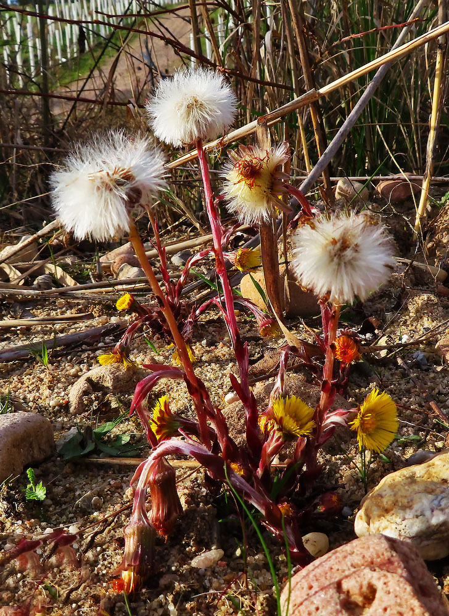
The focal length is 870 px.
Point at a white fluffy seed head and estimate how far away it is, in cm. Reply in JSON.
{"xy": [105, 185], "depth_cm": 27.2}
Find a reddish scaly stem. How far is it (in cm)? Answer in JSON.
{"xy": [172, 328], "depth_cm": 29.8}
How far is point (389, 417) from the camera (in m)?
0.310
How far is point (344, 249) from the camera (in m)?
0.279
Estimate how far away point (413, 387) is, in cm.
41.7
